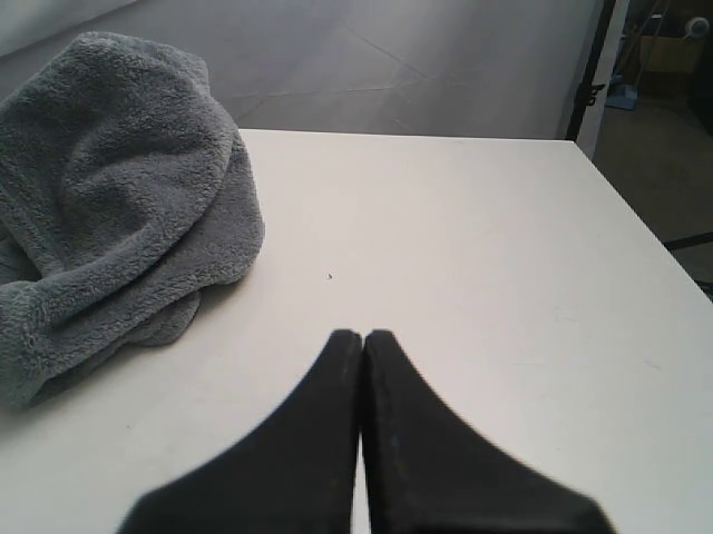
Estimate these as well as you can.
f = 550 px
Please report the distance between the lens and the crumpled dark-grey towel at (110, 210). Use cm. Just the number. 34.2
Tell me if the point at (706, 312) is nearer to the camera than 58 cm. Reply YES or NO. YES
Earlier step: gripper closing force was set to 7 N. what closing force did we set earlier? 7 N
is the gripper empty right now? Yes, there's nothing between the fingers.
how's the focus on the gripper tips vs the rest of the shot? tips blurry, rest fairly sharp
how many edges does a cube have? A cube has 12 edges.
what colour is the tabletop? The tabletop is white.
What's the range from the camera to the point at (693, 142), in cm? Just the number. 266.3
